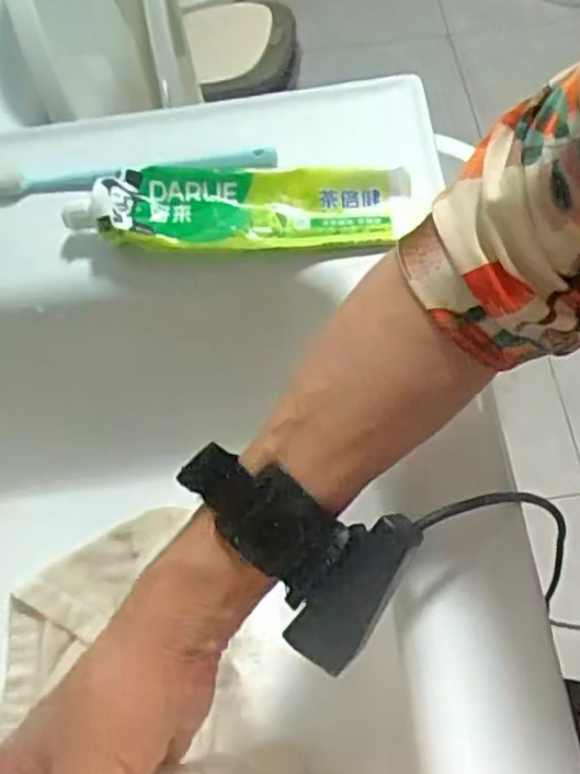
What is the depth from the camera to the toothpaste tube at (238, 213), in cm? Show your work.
Edge pixels: (65, 209), (413, 209)
Real size across the line of sight: about 20.3 cm
Size in pixels = 413 - 65 = 348 px
Focal length: about 760 px
Depth = focal length * real size / size in pixels = 760 * 20.3 / 348 = 44.3 cm
